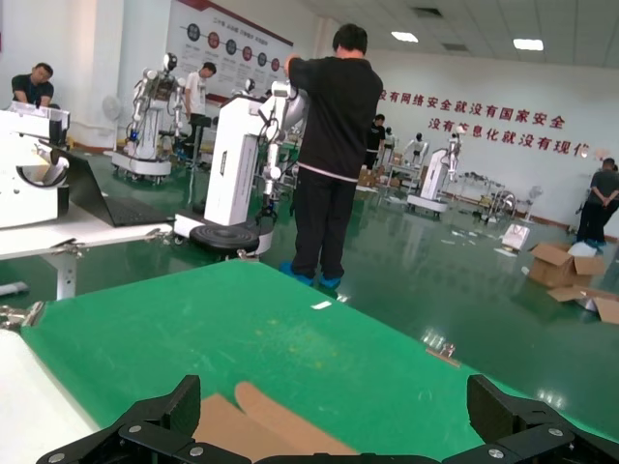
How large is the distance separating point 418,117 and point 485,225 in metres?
2.272

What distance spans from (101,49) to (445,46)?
5156mm

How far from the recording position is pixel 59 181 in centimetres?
110.0

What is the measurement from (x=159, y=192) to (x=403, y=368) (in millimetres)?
4143

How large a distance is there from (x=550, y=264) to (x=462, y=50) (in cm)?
433.9

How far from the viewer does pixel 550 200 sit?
5.618 m

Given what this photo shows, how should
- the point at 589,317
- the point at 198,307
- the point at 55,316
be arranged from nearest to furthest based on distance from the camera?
the point at 55,316 → the point at 198,307 → the point at 589,317

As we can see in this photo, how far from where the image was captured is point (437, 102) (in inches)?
251.52

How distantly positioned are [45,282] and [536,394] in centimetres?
246.7

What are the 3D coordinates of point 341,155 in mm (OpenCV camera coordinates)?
(165, -424, 2049)

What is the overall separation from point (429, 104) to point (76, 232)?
637.6 cm

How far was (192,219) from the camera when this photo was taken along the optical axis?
291.3 centimetres

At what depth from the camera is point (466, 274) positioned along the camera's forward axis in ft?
10.759

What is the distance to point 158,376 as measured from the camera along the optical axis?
58.7 cm

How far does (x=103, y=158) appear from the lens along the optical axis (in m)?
5.476

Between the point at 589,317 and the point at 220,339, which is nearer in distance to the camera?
the point at 220,339

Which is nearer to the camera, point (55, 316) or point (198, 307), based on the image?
point (55, 316)

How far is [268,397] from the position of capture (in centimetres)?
58.6

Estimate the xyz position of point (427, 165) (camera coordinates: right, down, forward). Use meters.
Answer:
(1.917, -1.127, 6.275)

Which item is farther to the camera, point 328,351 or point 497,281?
point 497,281

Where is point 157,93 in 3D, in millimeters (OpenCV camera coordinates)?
(-1902, -1734, 4645)

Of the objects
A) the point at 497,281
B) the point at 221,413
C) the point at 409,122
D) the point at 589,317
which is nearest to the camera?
the point at 221,413

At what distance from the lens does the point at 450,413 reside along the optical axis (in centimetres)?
62.9
